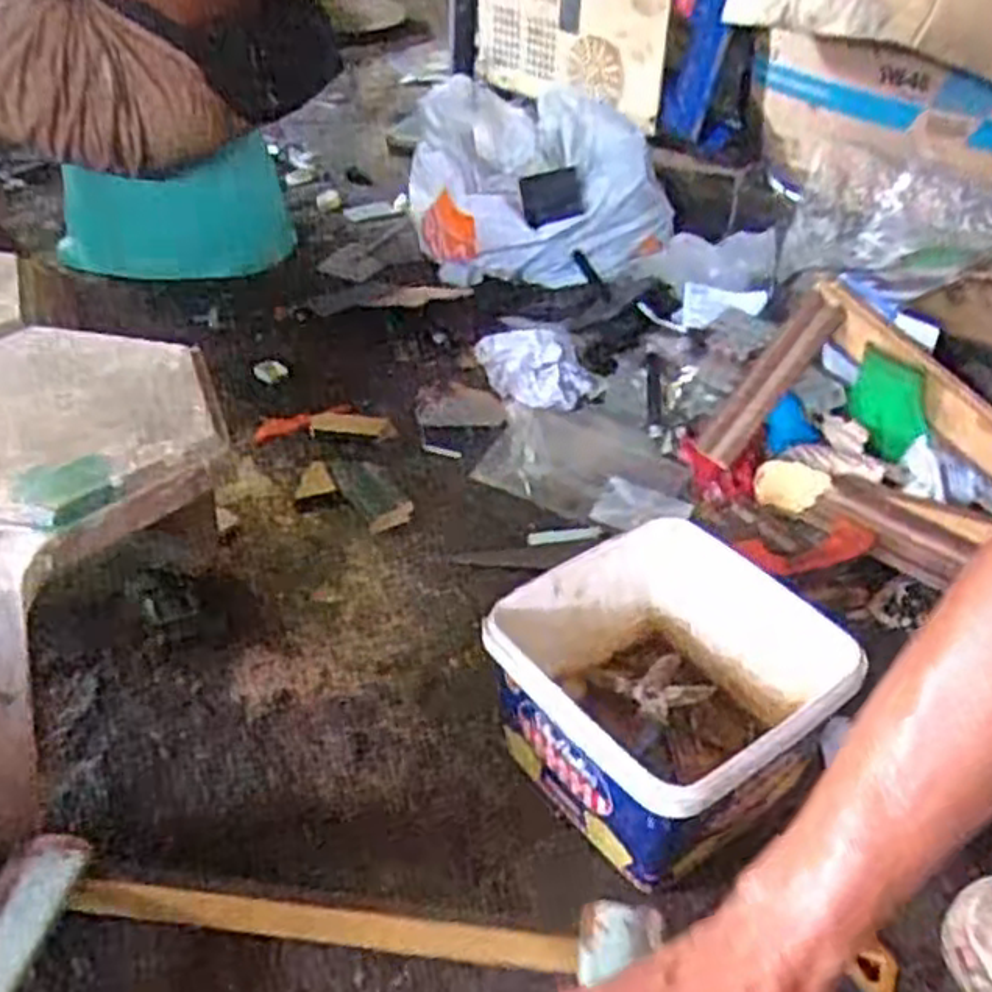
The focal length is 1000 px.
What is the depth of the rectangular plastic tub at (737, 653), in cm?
69.5
